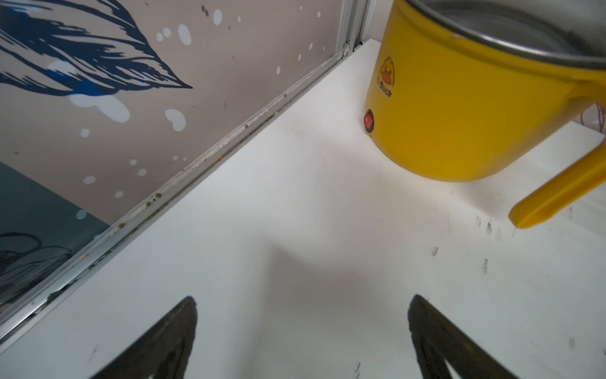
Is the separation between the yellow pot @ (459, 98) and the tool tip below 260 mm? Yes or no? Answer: Yes.
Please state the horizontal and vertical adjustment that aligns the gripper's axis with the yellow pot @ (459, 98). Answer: Right 104 mm, up 72 mm.
